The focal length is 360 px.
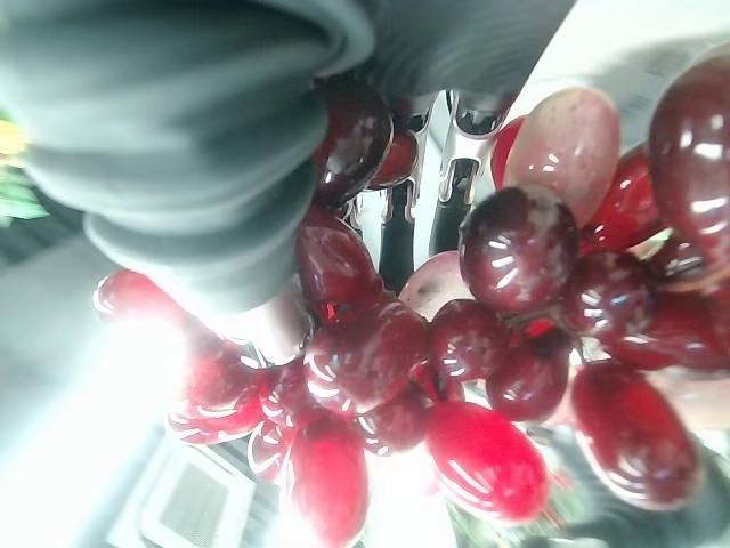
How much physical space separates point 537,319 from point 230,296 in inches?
2.59

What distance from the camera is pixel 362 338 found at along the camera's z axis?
0.072m

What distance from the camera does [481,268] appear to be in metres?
0.073

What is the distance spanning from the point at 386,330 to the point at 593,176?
51 millimetres

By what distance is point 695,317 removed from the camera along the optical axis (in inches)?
2.75

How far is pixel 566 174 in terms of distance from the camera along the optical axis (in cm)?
7.3

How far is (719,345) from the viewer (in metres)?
0.068

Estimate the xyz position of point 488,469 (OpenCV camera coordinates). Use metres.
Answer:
(0.030, 0.038, 0.078)

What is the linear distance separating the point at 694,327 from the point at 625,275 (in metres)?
0.016

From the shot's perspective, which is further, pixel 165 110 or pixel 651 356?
pixel 651 356

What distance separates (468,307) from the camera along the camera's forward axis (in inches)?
3.19

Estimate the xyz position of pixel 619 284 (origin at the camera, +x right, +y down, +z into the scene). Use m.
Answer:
(0.053, -0.001, 0.071)

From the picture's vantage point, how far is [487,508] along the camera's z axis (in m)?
0.079

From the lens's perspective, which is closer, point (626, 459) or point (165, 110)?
point (165, 110)

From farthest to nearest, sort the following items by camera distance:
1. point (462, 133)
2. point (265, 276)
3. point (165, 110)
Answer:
point (462, 133)
point (265, 276)
point (165, 110)

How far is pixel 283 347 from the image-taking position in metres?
0.076

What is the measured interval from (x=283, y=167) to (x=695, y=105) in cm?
6.3
